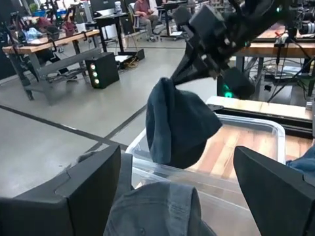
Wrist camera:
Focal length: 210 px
Is the dark blue fabric hat located at column 176, row 124 more than 10 inches wide, edge to edge? True or false? -> False.
